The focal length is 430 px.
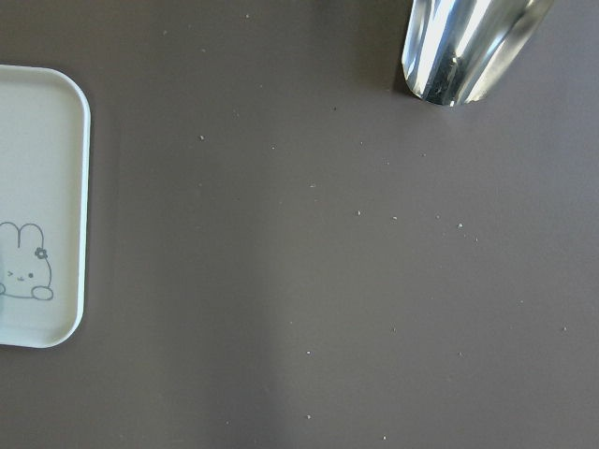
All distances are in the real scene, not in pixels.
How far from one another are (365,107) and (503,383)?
252 mm

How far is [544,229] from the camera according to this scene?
1.124 ft

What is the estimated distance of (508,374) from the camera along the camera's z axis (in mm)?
355

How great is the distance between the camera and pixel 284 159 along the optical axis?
1.124 feet

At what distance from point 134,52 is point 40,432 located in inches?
12.97

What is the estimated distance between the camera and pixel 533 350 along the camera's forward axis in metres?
0.352

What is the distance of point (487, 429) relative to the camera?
1.181ft

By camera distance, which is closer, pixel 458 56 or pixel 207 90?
pixel 458 56

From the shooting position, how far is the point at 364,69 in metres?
0.334

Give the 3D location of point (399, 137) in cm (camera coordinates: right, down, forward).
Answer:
(7.7, -6.7, 33.9)

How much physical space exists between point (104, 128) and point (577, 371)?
0.430m

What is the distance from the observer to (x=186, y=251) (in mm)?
352

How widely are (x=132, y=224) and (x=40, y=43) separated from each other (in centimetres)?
15.9

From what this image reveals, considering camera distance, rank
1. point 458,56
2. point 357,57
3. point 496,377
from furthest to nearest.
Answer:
point 496,377 > point 357,57 > point 458,56

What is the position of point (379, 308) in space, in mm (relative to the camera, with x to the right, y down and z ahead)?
(64, 69, 352)

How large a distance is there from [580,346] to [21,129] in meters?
0.483

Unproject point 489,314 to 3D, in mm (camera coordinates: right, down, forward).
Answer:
(153, 74, 350)

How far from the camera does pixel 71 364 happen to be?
0.364 m

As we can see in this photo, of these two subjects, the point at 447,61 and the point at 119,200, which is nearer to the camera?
the point at 447,61

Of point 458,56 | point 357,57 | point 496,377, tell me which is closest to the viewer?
point 458,56

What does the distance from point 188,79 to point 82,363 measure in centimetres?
25.1

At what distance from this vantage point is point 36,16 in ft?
1.104

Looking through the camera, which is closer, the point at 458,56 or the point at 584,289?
the point at 458,56
